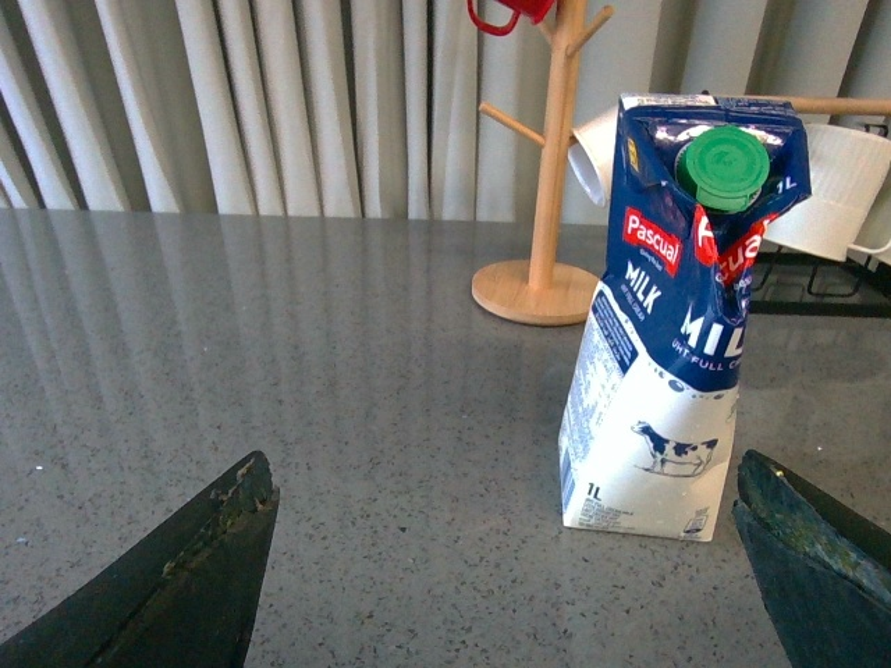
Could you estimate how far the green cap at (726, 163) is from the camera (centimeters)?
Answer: 20.0
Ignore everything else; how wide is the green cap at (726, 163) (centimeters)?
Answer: 2.9
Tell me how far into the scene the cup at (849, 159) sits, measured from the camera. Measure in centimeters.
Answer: 42.8
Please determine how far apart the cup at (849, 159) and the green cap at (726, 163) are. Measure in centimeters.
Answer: 32.2
